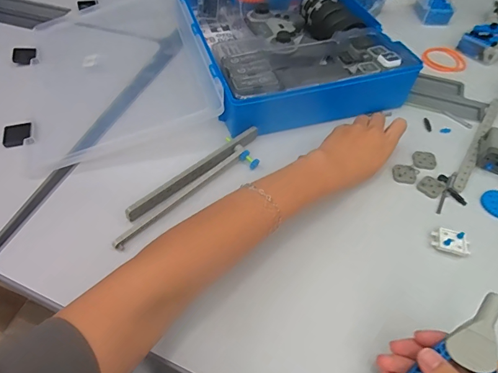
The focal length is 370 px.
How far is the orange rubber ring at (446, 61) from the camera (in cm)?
60.1
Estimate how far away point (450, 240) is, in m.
0.38
